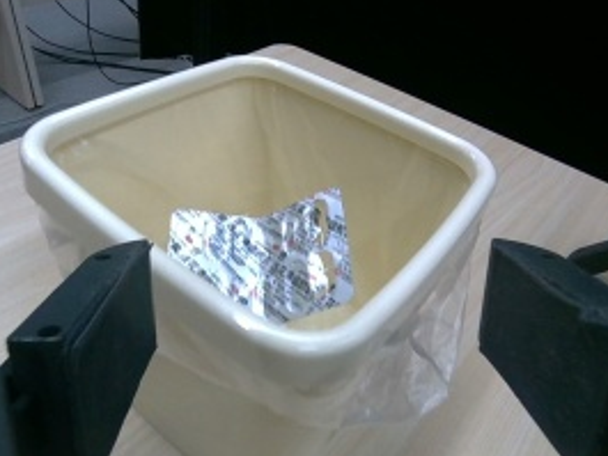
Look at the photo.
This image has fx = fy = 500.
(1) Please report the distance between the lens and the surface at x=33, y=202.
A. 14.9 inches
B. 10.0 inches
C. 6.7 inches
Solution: A. 14.9 inches
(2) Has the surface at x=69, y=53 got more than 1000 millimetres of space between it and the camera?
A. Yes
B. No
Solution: A. Yes
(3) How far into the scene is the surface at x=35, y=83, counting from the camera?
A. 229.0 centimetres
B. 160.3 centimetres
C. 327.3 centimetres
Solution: B. 160.3 centimetres
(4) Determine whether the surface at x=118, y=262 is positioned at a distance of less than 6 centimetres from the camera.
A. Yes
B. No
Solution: B. No
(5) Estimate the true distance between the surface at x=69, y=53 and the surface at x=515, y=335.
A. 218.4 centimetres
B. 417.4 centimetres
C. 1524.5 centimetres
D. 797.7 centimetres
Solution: A. 218.4 centimetres
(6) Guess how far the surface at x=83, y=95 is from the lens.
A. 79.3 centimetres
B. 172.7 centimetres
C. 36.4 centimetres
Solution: B. 172.7 centimetres
